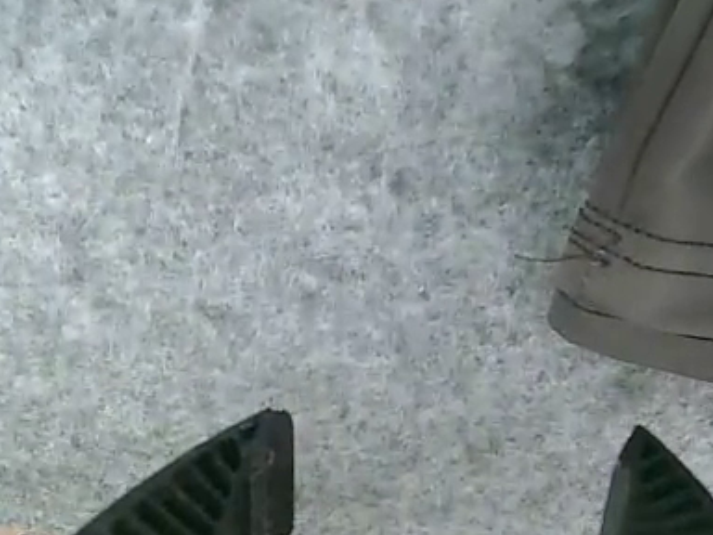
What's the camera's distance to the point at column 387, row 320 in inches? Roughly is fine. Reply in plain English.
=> The depth is 8 inches.
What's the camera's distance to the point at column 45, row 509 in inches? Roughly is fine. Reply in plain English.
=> That's 9 inches.
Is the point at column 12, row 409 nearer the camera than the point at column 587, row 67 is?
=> No.
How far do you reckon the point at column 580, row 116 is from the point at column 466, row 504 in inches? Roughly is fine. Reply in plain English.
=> They're about 4 inches apart.
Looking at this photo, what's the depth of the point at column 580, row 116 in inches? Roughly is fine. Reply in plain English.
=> It's 7 inches away.
